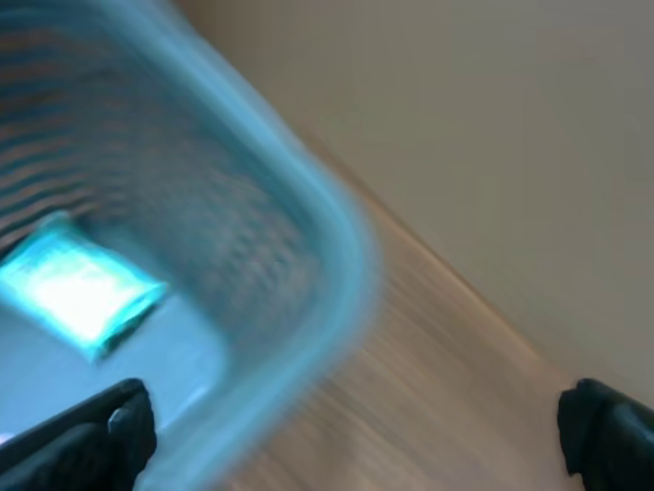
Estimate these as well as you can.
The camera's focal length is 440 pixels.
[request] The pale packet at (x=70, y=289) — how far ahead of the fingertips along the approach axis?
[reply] 25.3 cm.
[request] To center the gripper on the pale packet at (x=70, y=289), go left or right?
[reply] Left.
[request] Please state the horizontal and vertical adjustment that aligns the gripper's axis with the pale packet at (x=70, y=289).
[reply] Left: 25.4 cm, then down: 12.8 cm.
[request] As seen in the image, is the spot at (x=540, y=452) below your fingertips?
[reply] Yes.
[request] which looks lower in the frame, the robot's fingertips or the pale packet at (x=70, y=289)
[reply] The robot's fingertips.
